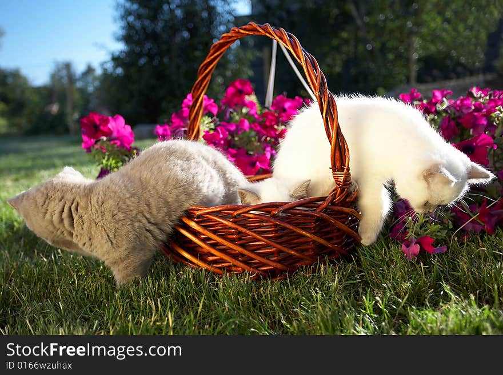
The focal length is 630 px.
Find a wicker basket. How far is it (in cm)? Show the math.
Location: (272, 221)
Edge pixels: (262, 275), (287, 32)
Size in pixels = sqrt((287 - 262)^2 + (275 - 32)^2) = 244 px
Actual size: about 30.3 cm
Depth = focal length * actual size / size in pixels = 630 * 30.3 / 244 = 78.2 cm
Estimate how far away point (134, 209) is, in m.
0.780
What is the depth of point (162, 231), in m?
0.805
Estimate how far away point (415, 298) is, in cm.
73.6
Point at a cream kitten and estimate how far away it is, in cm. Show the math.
Location: (130, 203)
Edge pixels: (30, 229), (239, 172)
Size in pixels = sqrt((239 - 30)^2 + (229 - 172)^2) = 217 px
Actual size: about 27.3 cm
Depth = focal length * actual size / size in pixels = 630 * 27.3 / 217 = 79.3 cm
